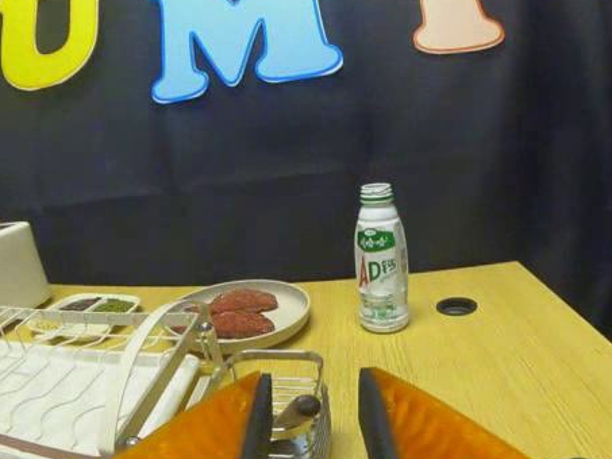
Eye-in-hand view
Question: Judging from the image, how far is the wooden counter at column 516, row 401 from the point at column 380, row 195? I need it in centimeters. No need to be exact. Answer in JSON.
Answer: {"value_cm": 29}

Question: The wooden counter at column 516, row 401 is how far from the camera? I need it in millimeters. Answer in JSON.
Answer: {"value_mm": 329}

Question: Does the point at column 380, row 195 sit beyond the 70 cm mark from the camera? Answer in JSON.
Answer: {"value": false}

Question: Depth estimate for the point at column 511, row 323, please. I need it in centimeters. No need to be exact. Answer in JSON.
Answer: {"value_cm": 49}

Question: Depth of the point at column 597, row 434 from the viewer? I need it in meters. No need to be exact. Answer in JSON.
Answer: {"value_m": 0.25}

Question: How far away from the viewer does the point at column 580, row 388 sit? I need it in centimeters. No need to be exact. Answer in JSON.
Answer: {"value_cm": 32}

